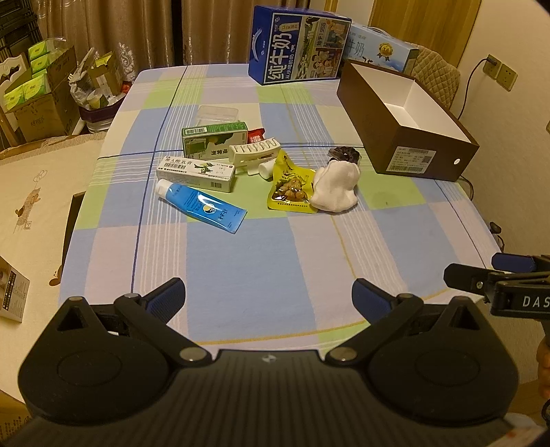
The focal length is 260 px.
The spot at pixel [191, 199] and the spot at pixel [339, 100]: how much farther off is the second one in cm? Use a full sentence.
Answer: Taking the spot at pixel [191, 199] as the reference, the spot at pixel [339, 100] is farther away by 28.5 cm.
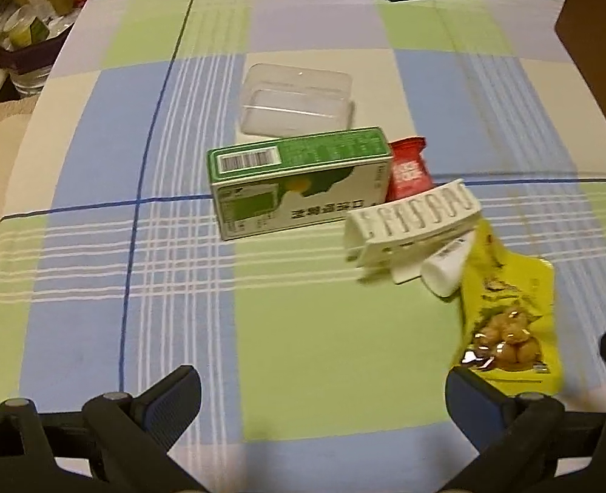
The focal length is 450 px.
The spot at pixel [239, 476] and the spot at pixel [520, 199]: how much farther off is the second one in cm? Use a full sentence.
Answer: Taking the spot at pixel [239, 476] as the reference, the spot at pixel [520, 199] is farther away by 10.5 cm.
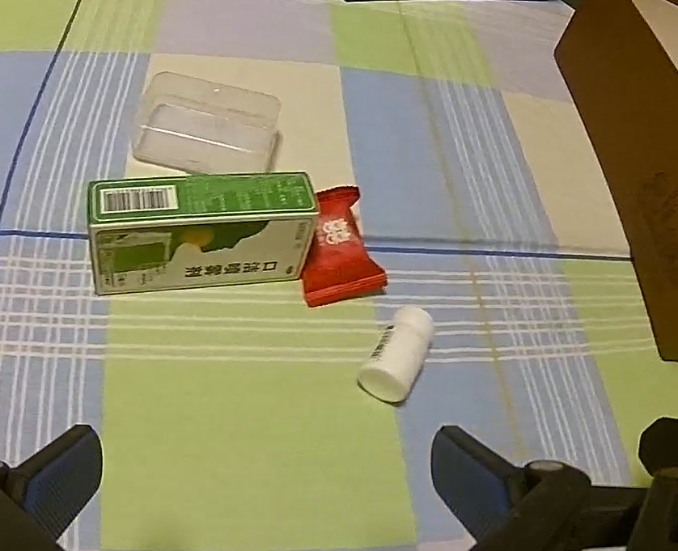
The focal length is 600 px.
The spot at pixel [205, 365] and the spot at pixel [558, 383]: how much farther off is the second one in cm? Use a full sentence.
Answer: Taking the spot at pixel [205, 365] as the reference, the spot at pixel [558, 383] is farther away by 4.8 cm.
